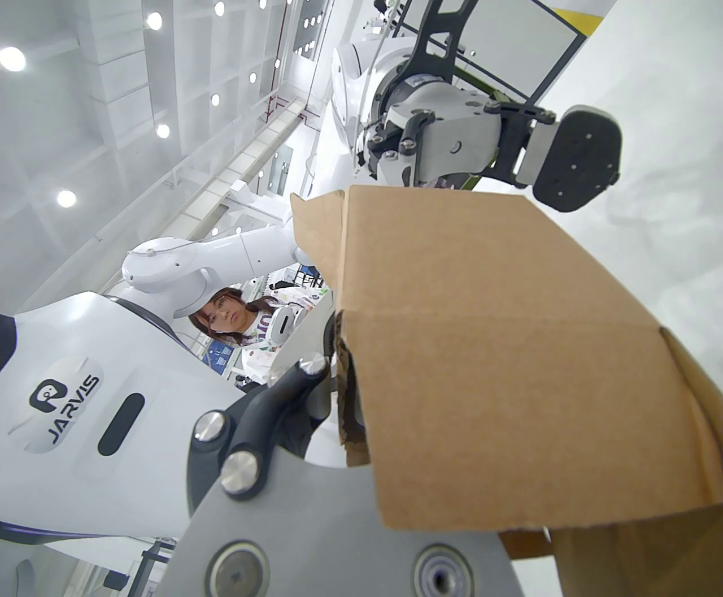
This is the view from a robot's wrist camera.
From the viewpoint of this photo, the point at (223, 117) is 16.6 ft away.
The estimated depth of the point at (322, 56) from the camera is 16.6 ft.
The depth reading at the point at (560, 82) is 1.2 ft.
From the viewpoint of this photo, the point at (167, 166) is 14.6 ft away.
